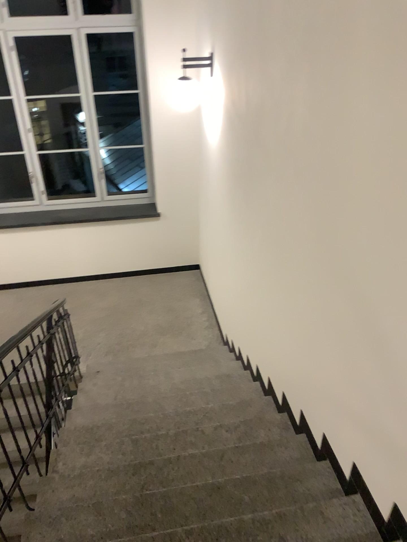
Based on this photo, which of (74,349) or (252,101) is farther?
(74,349)

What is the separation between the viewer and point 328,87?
6.43 ft

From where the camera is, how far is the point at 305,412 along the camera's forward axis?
271cm

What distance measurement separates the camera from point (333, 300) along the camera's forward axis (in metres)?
2.17

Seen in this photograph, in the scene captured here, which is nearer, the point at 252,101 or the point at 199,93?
the point at 252,101

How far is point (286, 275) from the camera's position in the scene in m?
2.80

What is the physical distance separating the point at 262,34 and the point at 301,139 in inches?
33.2

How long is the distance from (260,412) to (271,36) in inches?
94.7

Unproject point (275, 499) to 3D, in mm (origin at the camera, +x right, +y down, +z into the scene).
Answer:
(347, 1118, 2148)

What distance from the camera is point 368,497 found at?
1.97 metres

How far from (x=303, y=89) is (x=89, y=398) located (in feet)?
9.41

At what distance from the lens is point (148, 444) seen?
2816 mm

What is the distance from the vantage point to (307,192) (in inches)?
91.8

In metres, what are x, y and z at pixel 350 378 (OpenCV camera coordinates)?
(0.67, 0.52, 2.07)

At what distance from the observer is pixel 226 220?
14.0 feet

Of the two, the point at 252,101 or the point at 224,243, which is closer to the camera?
the point at 252,101

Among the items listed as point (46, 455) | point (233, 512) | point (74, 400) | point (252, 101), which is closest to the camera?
point (233, 512)

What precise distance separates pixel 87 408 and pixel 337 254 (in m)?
2.39

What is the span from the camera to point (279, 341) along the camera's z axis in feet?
10.0

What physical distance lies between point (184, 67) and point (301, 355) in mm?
3095

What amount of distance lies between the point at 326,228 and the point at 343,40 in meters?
0.80

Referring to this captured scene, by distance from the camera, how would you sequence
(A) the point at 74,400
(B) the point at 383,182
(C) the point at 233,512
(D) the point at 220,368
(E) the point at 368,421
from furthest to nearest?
1. (D) the point at 220,368
2. (A) the point at 74,400
3. (C) the point at 233,512
4. (E) the point at 368,421
5. (B) the point at 383,182

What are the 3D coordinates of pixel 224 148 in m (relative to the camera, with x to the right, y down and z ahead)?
(0.20, -1.07, 4.11)
